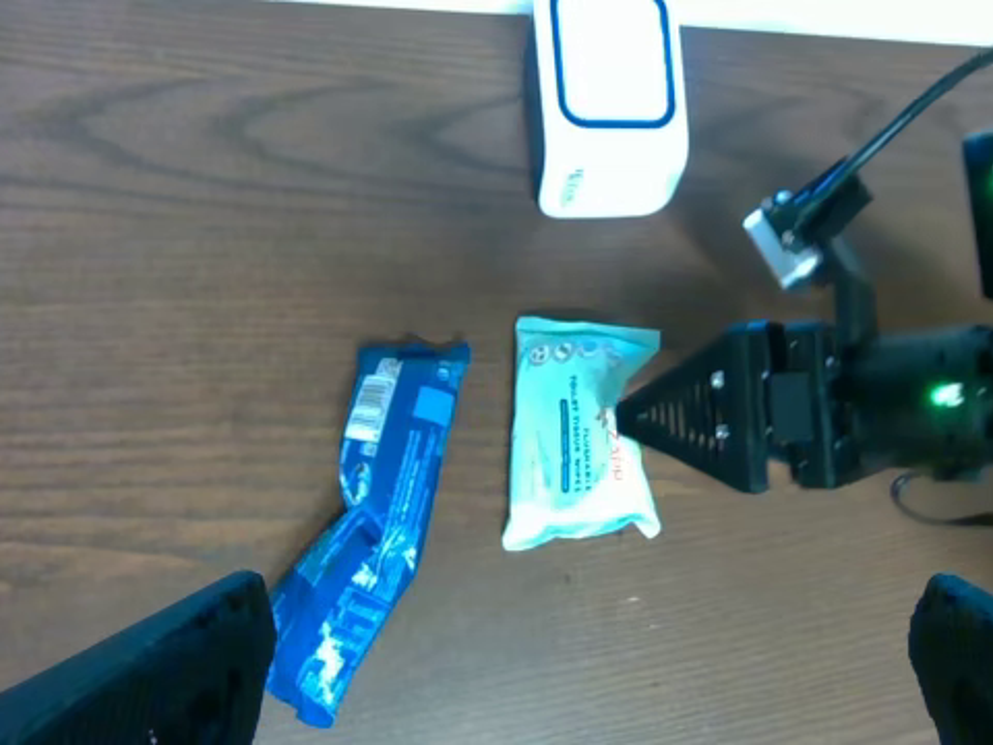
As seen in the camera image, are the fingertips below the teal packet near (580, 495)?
Yes.
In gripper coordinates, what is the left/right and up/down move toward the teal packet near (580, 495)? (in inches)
Left 0.2 inches, down 5.3 inches.
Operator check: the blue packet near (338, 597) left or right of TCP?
Left.
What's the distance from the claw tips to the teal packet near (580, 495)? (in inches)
9.8 inches.
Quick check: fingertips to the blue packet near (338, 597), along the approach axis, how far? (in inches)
6.2 inches.
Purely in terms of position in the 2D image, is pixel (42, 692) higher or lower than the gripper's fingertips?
Lower.
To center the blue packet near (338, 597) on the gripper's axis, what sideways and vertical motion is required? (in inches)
Left 4.5 inches, down 6.0 inches.
